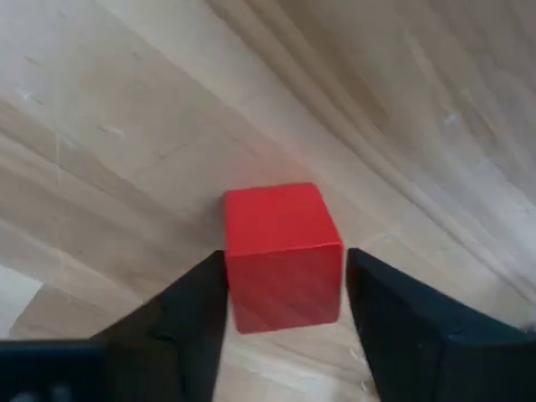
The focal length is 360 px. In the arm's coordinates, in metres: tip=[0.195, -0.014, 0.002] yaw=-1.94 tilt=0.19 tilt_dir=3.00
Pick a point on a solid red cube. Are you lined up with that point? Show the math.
Solid red cube: pixel (284, 241)
Where the gripper would land: (292, 262)
Gap right in the image: about -0.004 m
Gap up in the image: about 0.016 m
Image right, in the arm's axes = (cos(yaw), sin(yaw)) = (cos(-1.94), sin(-1.94)) = (-0.361, -0.933)
Image up, in the arm's axes = (-sin(yaw), cos(yaw)) = (0.933, -0.361)
Move = gap right * image right + gap up * image up = -0.004 * (-0.361, -0.933) + 0.016 * (0.933, -0.361) = (0.016, -0.002) m
Goal = tip + move = (0.195, -0.014) + (0.016, -0.002) = (0.211, -0.016) m
Distance to move = sqrt(0.016^2 + (-0.002)^2) = 0.016 m
Lined up (within 0.02 m)? 0.016 < 0.02, so yes
